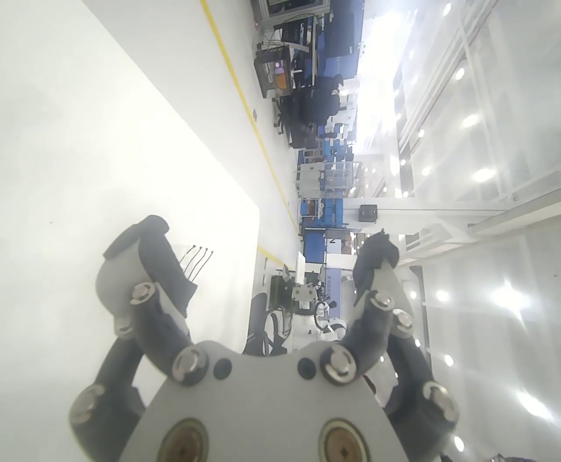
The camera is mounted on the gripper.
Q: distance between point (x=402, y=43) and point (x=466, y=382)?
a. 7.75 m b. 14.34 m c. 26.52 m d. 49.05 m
a. 7.75 m
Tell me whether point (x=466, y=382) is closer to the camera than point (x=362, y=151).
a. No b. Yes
b. Yes
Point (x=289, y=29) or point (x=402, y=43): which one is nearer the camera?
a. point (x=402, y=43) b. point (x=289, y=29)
b. point (x=289, y=29)
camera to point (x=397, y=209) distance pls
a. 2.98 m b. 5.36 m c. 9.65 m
b. 5.36 m
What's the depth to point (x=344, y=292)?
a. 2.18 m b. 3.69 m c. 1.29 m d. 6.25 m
d. 6.25 m
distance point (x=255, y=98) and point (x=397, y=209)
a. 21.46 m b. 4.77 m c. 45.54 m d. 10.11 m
b. 4.77 m
